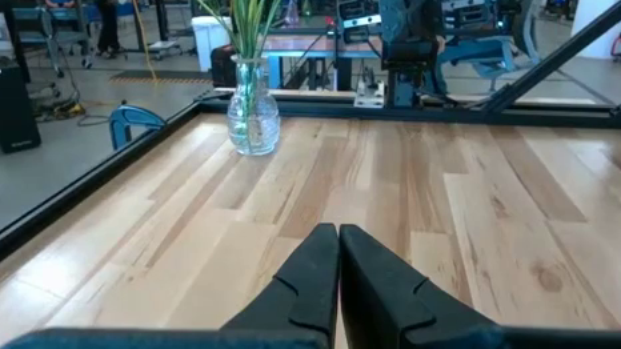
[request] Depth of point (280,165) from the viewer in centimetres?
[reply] about 57.6 cm
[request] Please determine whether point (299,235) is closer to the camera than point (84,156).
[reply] yep
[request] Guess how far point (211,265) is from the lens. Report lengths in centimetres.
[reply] about 38.2 cm
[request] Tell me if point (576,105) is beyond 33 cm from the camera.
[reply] yep
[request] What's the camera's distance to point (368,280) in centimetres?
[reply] about 7.6 cm
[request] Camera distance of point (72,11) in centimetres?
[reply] about 480.4 cm
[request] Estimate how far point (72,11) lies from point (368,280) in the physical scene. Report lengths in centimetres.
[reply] about 576.8 cm
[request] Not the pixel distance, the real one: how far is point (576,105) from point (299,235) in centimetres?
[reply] about 57.9 cm
